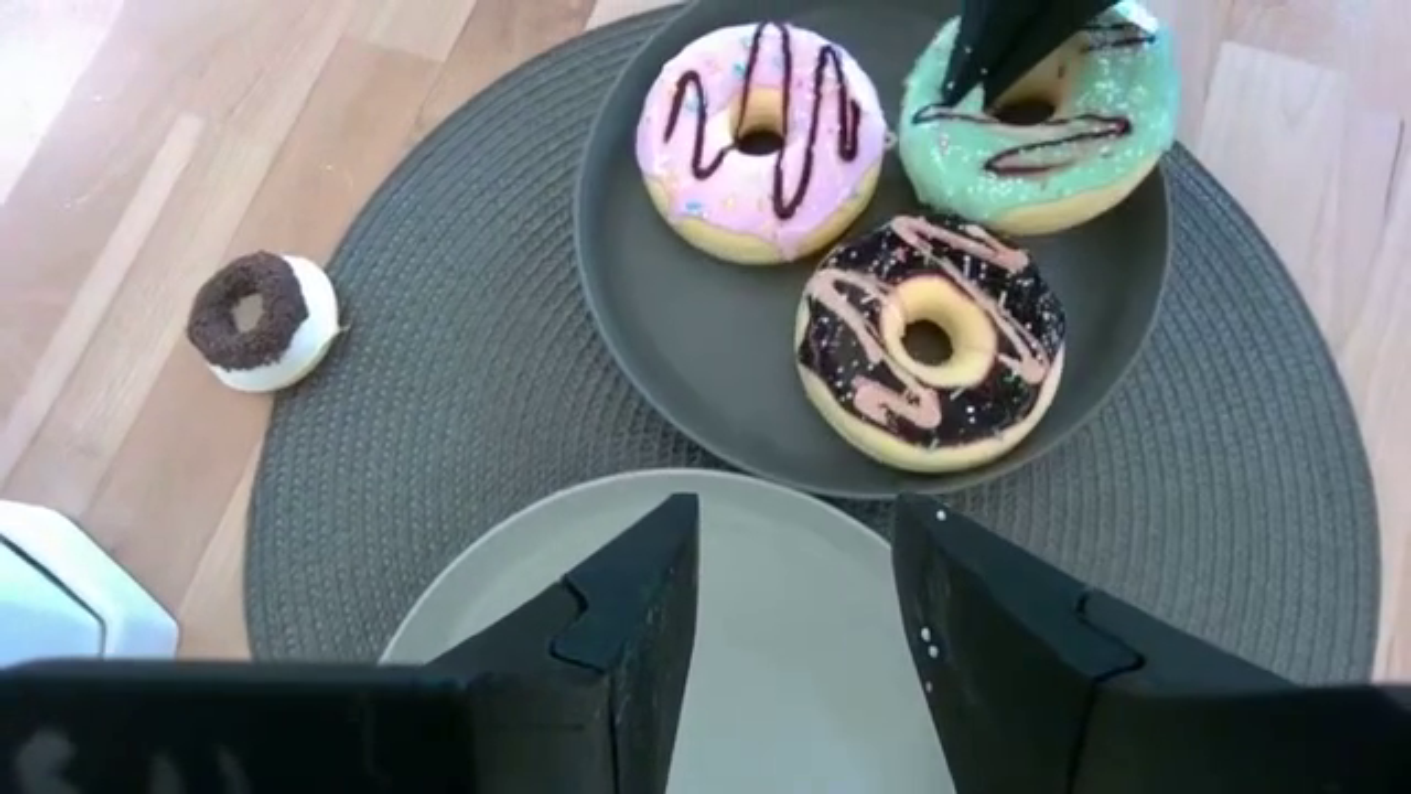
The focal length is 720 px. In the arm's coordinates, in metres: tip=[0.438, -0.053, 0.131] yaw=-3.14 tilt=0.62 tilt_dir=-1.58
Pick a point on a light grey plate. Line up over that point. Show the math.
Light grey plate: at (761, 664)
Spot straight below the gripper: (744, 567)
Error right in the image ≈ 0.005 m
Error up in the image ≈ -0.029 m
Image right, in the arm's axes = (cos(yaw), sin(yaw)) = (cos(-3.14), sin(-3.14)) = (-1.000, -0.002)
Image up, in the arm's axes = (-sin(yaw), cos(yaw)) = (0.002, -1.000)
Move = error right × image right + error up × image up = 0.005 × (-1.000, -0.002) + (-0.029) × (0.002, -1.000) = (-0.005, 0.029) m
Goal = tip + move = (0.438, -0.053) + (-0.005, 0.029) = (0.433, -0.024) m
Length of the move = √((-0.005)² + 0.029²) = 0.029 m
Lined up before moving (within 0.02 m)? 0.029 ≥ 0.02, so no
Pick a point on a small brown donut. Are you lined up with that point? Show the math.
Small brown donut: at (261, 320)
Spot straight below the gripper: (744, 567)
Error right in the image ≈ -0.157 m
Error up in the image ≈ 0.077 m
Image right, in the arm's axes = (cos(yaw), sin(yaw)) = (cos(-3.14), sin(-3.14)) = (-1.000, -0.002)
Image up, in the arm's axes = (-sin(yaw), cos(yaw)) = (0.002, -1.000)
Move = error right × image right + error up × image up = -0.157 × (-1.000, -0.002) + 0.077 × (0.002, -1.000) = (0.157, -0.077) m
Goal = tip + move = (0.438, -0.053) + (0.157, -0.077) = (0.595, -0.130) m
Length of the move = √(0.157² + (-0.077)²) = 0.175 m
Lined up (within 0.02 m)? 0.175 ≥ 0.02, so no
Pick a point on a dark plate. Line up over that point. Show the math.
Dark plate: at (664, 331)
Spot straight below the gripper: (744, 567)
Error right in the image ≈ -0.026 m
Error up in the image ≈ 0.077 m
Image right, in the arm's axes = (cos(yaw), sin(yaw)) = (cos(-3.14), sin(-3.14)) = (-1.000, -0.002)
Image up, in the arm's axes = (-sin(yaw), cos(yaw)) = (0.002, -1.000)
Move = error right × image right + error up × image up = -0.026 × (-1.000, -0.002) + 0.077 × (0.002, -1.000) = (0.026, -0.077) m
Goal = tip + move = (0.438, -0.053) + (0.026, -0.077) = (0.464, -0.130) m
Length of the move = √(0.026² + (-0.077)²) = 0.081 m
Lined up before moving (within 0.02 m)? 0.081 ≥ 0.02, so no
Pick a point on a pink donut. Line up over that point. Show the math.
Pink donut: at (761, 137)
Spot straight below the gripper: (744, 567)
Error right in the image ≈ 0.006 m
Error up in the image ≈ 0.140 m
Image right, in the arm's axes = (cos(yaw), sin(yaw)) = (cos(-3.14), sin(-3.14)) = (-1.000, -0.002)
Image up, in the arm's axes = (-sin(yaw), cos(yaw)) = (0.002, -1.000)
Move = error right × image right + error up × image up = 0.006 × (-1.000, -0.002) + 0.140 × (0.002, -1.000) = (-0.006, -0.140) m
Goal = tip + move = (0.438, -0.053) + (-0.006, -0.140) = (0.432, -0.193) m
Length of the move = √((-0.006)² + (-0.140)²) = 0.140 m
Lined up before moving (within 0.02 m)? 0.140 ≥ 0.02, so no
